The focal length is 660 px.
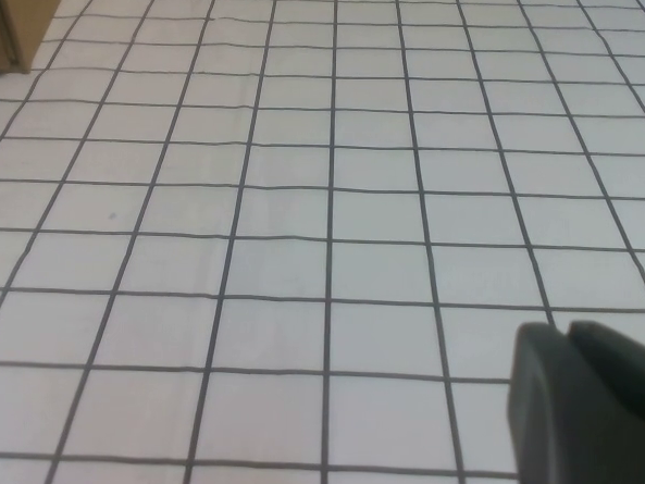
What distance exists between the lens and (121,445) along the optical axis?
0.24 m

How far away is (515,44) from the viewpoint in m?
0.47

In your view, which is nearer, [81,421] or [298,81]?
[81,421]

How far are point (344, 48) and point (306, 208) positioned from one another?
0.17 m

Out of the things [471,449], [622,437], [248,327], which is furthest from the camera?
[248,327]

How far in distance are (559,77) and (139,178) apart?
10.83 inches

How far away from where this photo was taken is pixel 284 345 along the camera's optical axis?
10.69 inches

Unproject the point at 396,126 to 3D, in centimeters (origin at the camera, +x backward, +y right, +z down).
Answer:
(-39.1, 4.4, -6.8)

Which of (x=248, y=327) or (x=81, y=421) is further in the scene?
(x=248, y=327)

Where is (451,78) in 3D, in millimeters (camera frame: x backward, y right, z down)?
(-432, 84, -107)

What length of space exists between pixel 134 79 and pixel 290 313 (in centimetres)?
22.5

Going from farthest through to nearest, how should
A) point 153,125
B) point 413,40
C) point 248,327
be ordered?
1. point 413,40
2. point 153,125
3. point 248,327

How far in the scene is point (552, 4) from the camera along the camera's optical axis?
51.5 cm

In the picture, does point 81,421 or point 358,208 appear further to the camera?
point 358,208

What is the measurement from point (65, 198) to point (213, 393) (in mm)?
148

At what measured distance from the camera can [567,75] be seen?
43.7cm

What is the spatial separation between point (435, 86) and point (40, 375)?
0.954 ft

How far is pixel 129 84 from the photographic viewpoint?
0.42 m

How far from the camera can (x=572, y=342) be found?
10.4 cm

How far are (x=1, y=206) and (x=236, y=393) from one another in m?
0.17

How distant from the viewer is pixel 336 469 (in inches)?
9.16

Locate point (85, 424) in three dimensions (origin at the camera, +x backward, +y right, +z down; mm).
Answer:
(-244, -88, 68)

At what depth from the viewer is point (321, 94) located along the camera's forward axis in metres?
0.42
